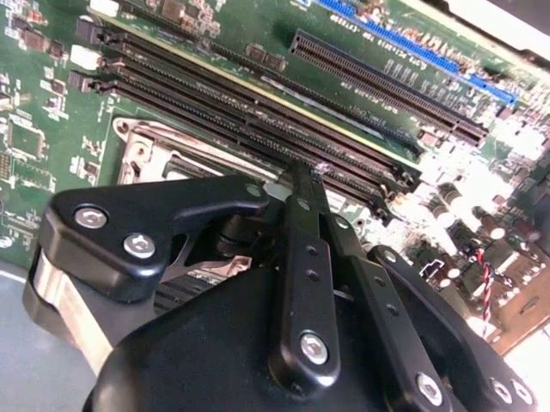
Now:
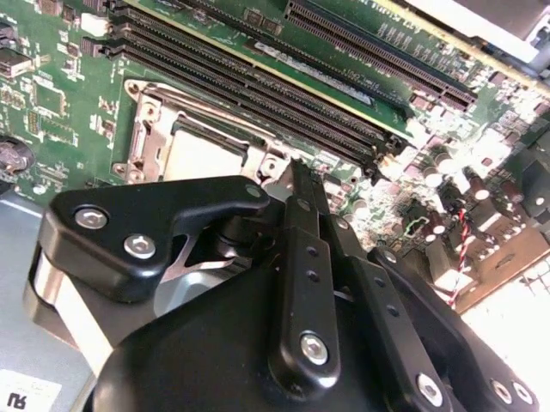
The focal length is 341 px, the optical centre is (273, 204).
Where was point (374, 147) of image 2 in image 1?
[382, 185]
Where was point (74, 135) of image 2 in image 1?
[51, 179]
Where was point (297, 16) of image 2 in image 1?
[304, 50]
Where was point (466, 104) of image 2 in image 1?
[477, 138]
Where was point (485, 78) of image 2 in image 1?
[493, 113]
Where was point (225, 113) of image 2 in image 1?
[222, 153]
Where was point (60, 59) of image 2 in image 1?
[42, 97]
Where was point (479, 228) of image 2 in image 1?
[497, 270]
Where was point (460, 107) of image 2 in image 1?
[471, 142]
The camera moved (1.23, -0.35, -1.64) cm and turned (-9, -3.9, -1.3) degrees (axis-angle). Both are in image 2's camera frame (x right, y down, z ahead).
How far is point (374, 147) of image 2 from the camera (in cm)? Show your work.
In image 1: (382, 185)
Lens distortion: small
With the camera's turn undone = (382, 185) rotated by (9, 3.9, 1.3) degrees = (412, 132)
Parallax in x = 412 − 374 = 38 px
Pixels from centre = 412 − 273 = 139 px
Depth = (focal length × move right − pixels from centre × move ahead) / parallax = (341 × 1.23 − 139 × (-1.64)) / 38 = (419.43 − (-227.96)) / 38 = 647.39 / 38 = 17.0 cm
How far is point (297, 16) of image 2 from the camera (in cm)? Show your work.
In image 1: (304, 50)
Lens distortion: small
With the camera's turn undone = (304, 50) rotated by (9, 3.9, 1.3) degrees = (336, -21)
Parallax in x = 336 − 297 = 39 px
Pixels from centre = 336 − 273 = 63 px
Depth = (focal length × move right − pixels from centre × move ahead) / parallax = (341 × 1.23 − 63 × (-1.64)) / 39 = (419.43 − (-103.32)) / 39 = 522.75 / 39 = 13.4 cm
